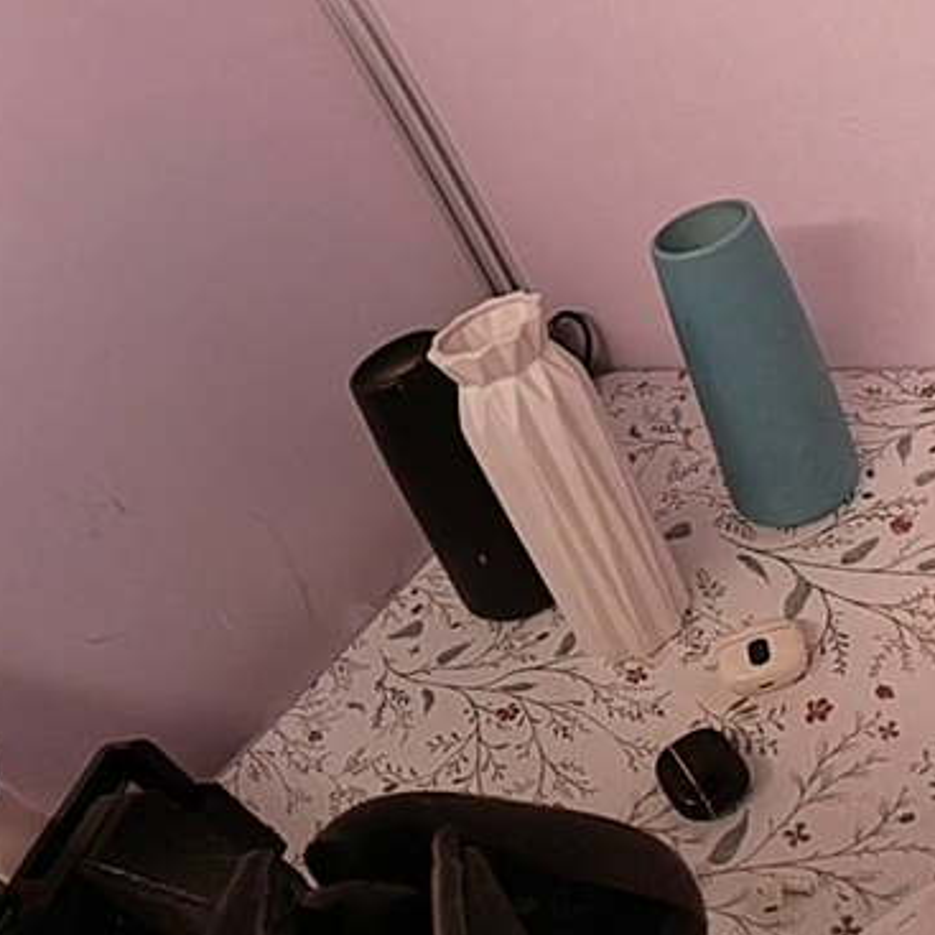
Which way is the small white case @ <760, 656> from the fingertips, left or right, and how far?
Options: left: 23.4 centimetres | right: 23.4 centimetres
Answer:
right: 23.4 centimetres
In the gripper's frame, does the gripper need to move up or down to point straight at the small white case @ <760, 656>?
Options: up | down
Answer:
down
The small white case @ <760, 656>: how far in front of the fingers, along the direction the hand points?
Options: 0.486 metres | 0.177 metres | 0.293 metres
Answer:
0.293 metres
